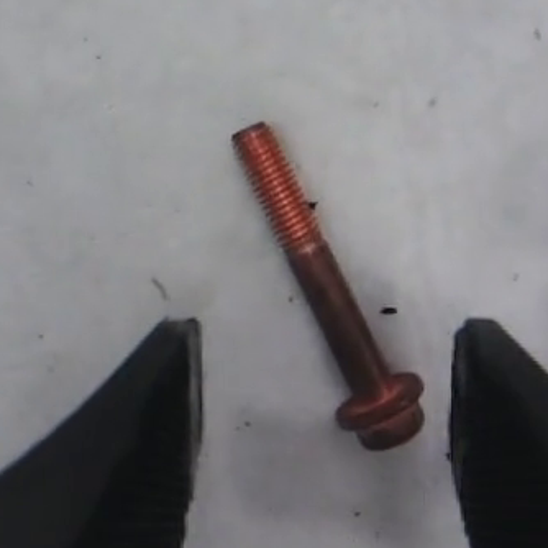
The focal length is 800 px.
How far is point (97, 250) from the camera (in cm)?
17.8
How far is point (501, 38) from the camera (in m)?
0.173
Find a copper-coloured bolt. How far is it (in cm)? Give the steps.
Location: (322, 286)
Edge pixels: (287, 156), (396, 446)
Apparent size = √((396 − 287)² + (446 − 156)²) = 310 px
True size ≈ 6.6 cm
Distance from the camera = focal length × true size ÷ apparent size = 800 × 6.6 ÷ 310 = 17.0 cm
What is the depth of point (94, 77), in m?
0.173
